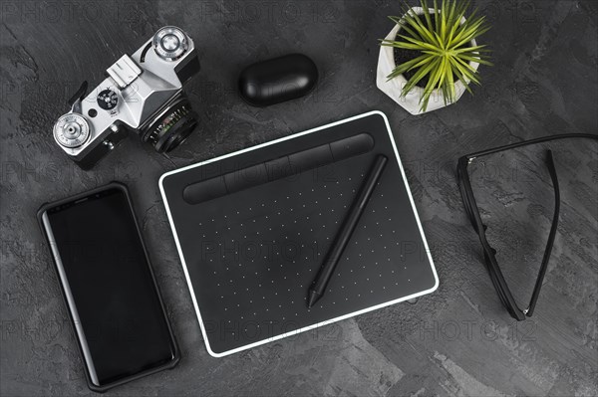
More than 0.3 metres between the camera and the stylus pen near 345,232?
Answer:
yes
